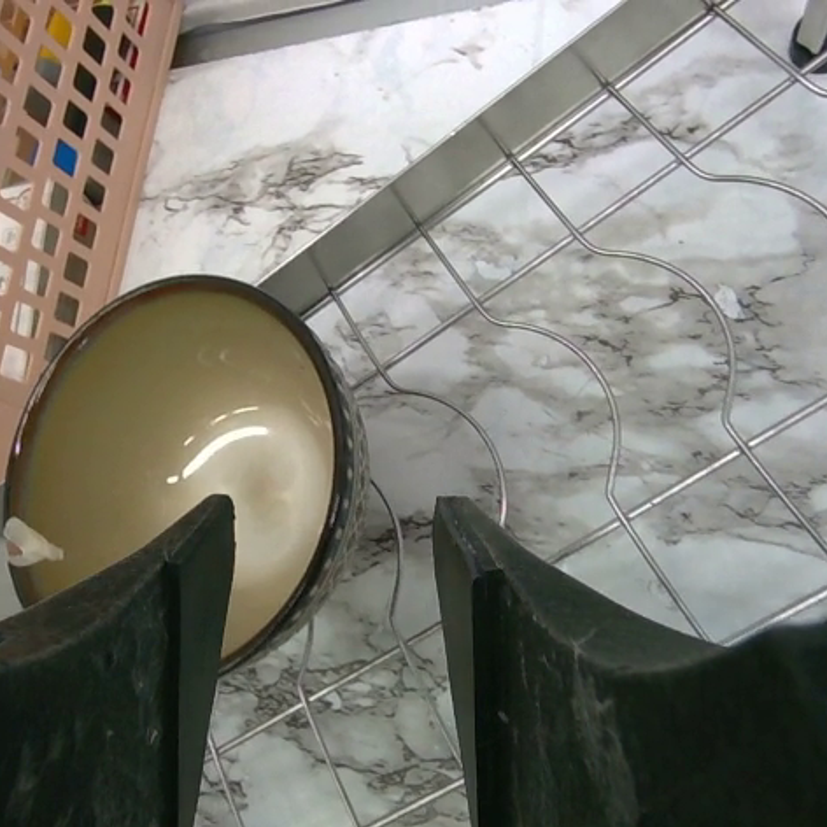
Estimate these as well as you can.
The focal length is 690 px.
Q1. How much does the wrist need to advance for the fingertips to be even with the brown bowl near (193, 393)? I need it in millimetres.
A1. 66

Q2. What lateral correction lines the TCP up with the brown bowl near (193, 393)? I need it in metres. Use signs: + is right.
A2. -0.047

